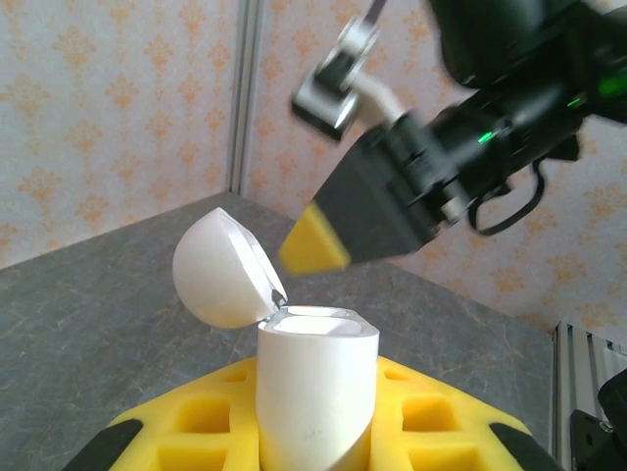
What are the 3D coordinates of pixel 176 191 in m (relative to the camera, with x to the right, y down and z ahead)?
(-0.275, -0.093, 0.801)

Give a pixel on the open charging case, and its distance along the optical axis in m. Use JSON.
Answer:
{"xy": [315, 392], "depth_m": 0.057}

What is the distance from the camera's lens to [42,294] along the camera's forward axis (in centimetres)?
50.2

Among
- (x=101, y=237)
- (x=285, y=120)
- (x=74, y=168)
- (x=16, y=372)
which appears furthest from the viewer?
(x=285, y=120)

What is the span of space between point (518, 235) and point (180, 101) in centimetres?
65.3

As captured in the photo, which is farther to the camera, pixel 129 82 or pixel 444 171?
pixel 129 82

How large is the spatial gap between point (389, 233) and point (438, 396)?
0.117 meters

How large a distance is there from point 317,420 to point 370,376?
0.011m

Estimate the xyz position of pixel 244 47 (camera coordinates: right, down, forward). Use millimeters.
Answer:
(-131, -384, 780)

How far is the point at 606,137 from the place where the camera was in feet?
1.806

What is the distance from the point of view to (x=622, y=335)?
2.036 ft

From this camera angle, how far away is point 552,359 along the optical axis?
578mm

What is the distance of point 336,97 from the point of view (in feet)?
0.754

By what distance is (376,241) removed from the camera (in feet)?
0.594

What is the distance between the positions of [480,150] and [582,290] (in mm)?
566

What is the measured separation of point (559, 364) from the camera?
1.848 feet

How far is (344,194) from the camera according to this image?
7.17 inches

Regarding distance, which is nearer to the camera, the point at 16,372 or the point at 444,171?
the point at 444,171
